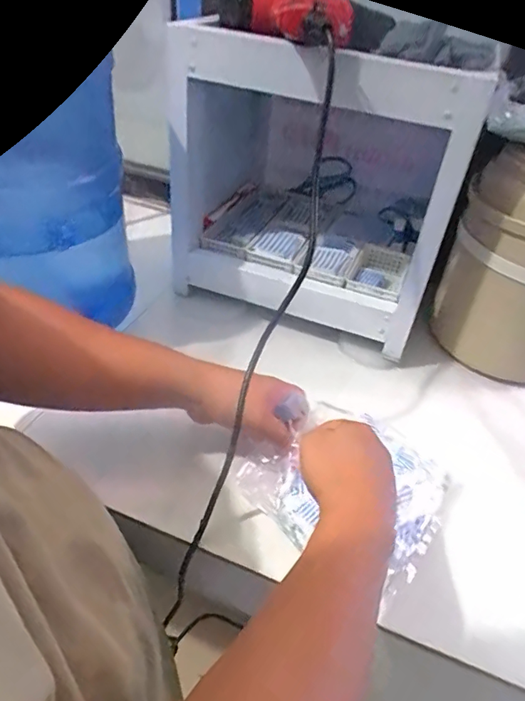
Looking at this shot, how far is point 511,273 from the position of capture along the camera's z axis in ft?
1.98

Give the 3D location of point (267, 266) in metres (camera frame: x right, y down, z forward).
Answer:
(0.007, -0.120, 0.714)

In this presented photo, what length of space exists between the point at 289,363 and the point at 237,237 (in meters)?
0.20

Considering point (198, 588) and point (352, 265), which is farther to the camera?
point (352, 265)

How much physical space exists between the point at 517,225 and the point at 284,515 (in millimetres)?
426

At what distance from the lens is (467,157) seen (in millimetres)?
508

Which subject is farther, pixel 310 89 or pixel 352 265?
pixel 352 265

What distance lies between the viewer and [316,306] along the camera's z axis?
2.327 feet

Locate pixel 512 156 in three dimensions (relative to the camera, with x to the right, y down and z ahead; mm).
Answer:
(304, -236, 605)

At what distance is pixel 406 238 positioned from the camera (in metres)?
0.79

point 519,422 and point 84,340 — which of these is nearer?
point 84,340

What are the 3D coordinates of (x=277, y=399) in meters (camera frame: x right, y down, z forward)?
(0.016, 0.052, 0.523)

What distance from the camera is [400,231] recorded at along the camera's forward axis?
0.80 m

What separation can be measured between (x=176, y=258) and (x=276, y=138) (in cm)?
34.1

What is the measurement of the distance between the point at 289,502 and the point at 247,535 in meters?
0.05

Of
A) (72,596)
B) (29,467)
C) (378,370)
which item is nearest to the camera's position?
(72,596)

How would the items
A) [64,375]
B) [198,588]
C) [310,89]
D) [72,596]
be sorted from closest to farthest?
[72,596], [64,375], [198,588], [310,89]

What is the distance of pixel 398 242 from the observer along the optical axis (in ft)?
2.66

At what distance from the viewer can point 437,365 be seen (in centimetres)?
71.6

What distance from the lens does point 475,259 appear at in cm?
65.0

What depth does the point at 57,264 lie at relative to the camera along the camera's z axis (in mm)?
577

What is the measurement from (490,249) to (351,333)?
0.21m

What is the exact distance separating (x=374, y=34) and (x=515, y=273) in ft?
1.03
